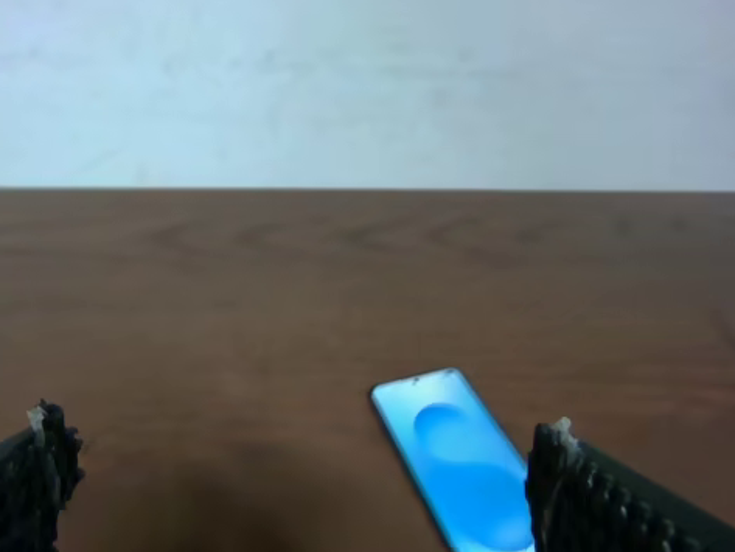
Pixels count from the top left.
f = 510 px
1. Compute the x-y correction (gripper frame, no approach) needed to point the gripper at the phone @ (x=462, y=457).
right: 0.099m; down: 0.168m
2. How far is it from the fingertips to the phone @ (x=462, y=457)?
approx. 0.256m
